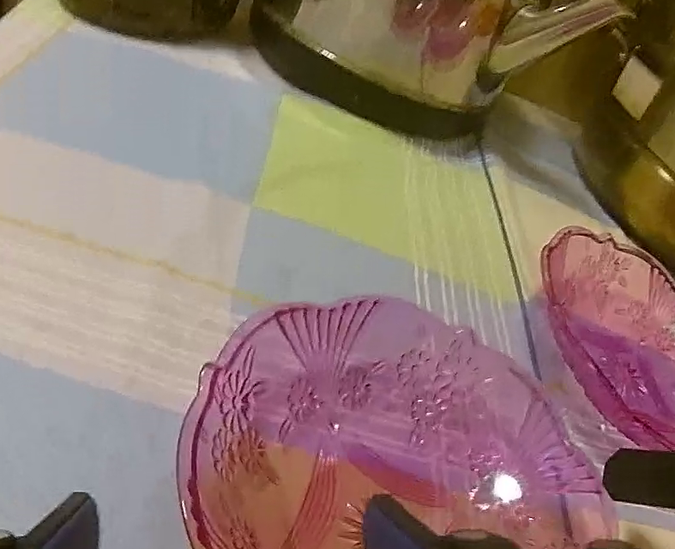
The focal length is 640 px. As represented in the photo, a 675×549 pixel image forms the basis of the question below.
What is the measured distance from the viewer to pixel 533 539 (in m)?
0.238

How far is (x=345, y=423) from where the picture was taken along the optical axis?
260 mm

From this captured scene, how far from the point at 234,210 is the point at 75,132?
0.349 ft

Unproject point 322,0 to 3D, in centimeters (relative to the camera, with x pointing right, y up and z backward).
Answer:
(-0.5, 20.3, -44.6)

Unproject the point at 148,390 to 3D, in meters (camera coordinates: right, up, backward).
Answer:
(-0.075, -0.046, -0.244)

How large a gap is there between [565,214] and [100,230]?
1.204 ft

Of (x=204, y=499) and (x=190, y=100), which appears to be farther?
(x=190, y=100)

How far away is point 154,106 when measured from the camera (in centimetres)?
39.4

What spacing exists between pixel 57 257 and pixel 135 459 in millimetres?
108

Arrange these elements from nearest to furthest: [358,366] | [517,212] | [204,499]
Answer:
[204,499] → [358,366] → [517,212]

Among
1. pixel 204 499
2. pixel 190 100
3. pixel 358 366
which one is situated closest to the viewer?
pixel 204 499

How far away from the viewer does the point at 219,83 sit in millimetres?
446

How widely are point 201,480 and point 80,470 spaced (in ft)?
0.170

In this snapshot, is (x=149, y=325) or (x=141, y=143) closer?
(x=149, y=325)

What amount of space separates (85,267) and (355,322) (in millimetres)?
124

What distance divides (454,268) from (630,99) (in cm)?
26.0

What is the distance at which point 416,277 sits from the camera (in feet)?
1.209

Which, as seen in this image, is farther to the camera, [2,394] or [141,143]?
[141,143]

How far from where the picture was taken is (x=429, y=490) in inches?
10.10

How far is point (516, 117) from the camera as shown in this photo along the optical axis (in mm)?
615

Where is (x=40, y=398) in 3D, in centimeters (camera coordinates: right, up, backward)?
(-11.1, -4.5, -22.0)

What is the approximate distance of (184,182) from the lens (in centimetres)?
34.9

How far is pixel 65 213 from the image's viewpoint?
11.67 inches
